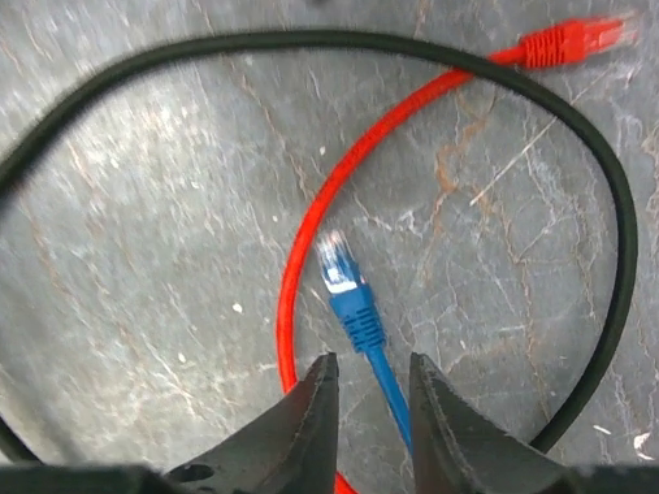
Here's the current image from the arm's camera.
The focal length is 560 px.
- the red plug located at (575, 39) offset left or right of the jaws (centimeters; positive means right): 7.0
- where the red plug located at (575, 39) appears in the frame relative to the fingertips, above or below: above
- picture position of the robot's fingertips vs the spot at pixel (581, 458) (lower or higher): higher
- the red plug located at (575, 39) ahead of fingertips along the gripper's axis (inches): 4.6
